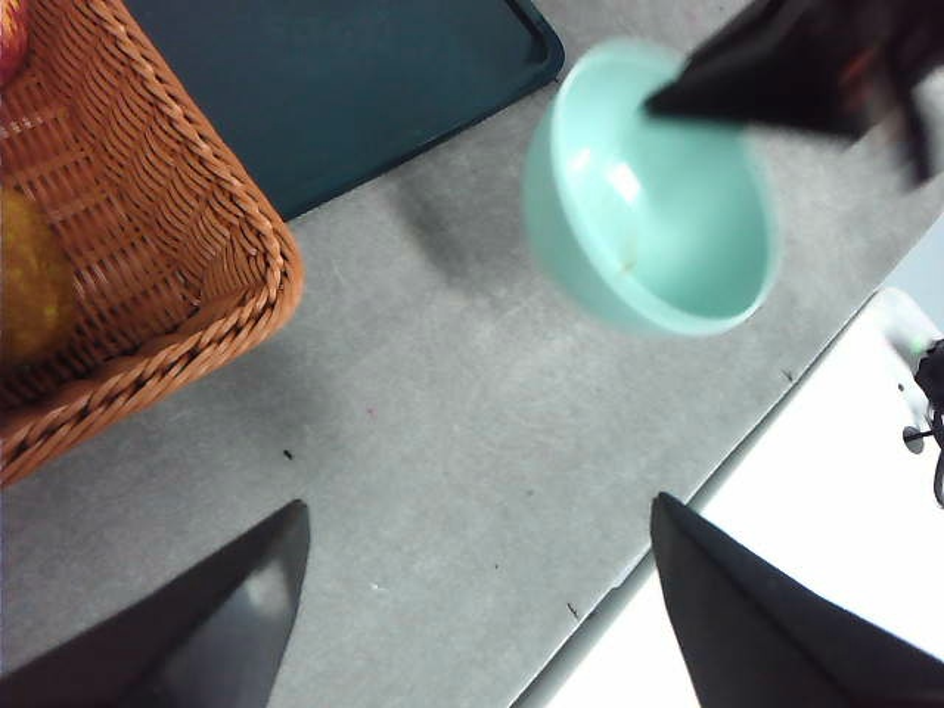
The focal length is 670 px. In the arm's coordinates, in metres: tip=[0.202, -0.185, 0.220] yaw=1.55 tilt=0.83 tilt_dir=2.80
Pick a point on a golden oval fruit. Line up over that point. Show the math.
Golden oval fruit: at (22, 282)
Spot straight below the gripper: (338, 599)
Gap right in the image ≈ -0.127 m
Gap up in the image ≈ 0.099 m
Image right, in the arm's axes = (cos(yaw), sin(yaw)) = (cos(1.55), sin(1.55)) = (0.021, 1.000)
Image up, in the arm's axes = (-sin(yaw), cos(yaw)) = (-1.000, 0.021)
Move = gap right · image right + gap up · image up = -0.127 · (0.021, 1.000) + 0.099 · (-1.000, 0.021) = (-0.102, -0.125) m
Target = tip + move = (0.202, -0.185) + (-0.102, -0.125) = (0.100, -0.310) m
Distance to move = √((-0.102)² + (-0.125)²) = 0.161 m
Lined up before moving (within 0.02 m)? 0.161 ≥ 0.02, so no
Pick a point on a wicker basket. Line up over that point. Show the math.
Wicker basket: at (179, 221)
Spot straight below the gripper: (338, 599)
Gap right in the image ≈ -0.086 m
Gap up in the image ≈ 0.151 m
Image right, in the arm's axes = (cos(yaw), sin(yaw)) = (cos(1.55), sin(1.55)) = (0.021, 1.000)
Image up, in the arm's axes = (-sin(yaw), cos(yaw)) = (-1.000, 0.021)
Move = gap right · image right + gap up · image up = -0.086 · (0.021, 1.000) + 0.151 · (-1.000, 0.021) = (-0.153, -0.083) m
Target = tip + move = (0.202, -0.185) + (-0.153, -0.083) = (0.049, -0.268) m
Distance to move = √((-0.153)² + (-0.083)²) = 0.174 m
Lined up before moving (within 0.02 m)? 0.174 ≥ 0.02, so no
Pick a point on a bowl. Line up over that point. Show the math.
Bowl: at (657, 207)
Spot straight below the gripper: (338, 599)
Gap right in the image ≈ 0.138 m
Gap up in the image ≈ 0.189 m
Image right, in the arm's axes = (cos(yaw), sin(yaw)) = (cos(1.55), sin(1.55)) = (0.021, 1.000)
Image up, in the arm's axes = (-sin(yaw), cos(yaw)) = (-1.000, 0.021)
Move = gap right · image right + gap up · image up = 0.138 · (0.021, 1.000) + 0.189 · (-1.000, 0.021) = (-0.186, 0.142) m
Target = tip + move = (0.202, -0.185) + (-0.186, 0.142) = (0.016, -0.043) m
Distance to move = √((-0.186)² + 0.142²) = 0.234 m
Lined up before moving (within 0.02 m)? 0.234 ≥ 0.02, so no
